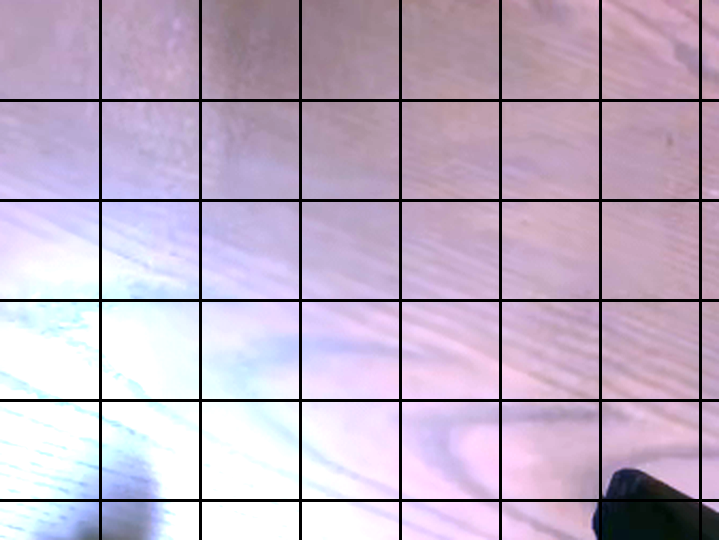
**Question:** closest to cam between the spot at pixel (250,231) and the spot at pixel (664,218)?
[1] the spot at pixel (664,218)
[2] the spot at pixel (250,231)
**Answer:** 2

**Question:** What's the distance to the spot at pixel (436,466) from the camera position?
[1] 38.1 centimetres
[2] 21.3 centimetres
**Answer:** 1

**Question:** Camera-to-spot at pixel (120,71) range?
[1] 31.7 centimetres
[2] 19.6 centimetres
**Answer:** 1

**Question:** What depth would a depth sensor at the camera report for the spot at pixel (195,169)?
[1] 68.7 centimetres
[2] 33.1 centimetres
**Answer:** 2

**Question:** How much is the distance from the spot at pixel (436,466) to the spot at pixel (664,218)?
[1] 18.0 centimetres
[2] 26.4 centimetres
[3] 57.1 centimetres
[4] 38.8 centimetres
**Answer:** 1

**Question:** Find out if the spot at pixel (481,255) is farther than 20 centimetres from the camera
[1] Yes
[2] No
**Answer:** 1

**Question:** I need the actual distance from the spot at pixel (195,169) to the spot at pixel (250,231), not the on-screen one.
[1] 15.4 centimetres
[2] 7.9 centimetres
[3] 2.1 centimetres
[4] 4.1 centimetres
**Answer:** 4

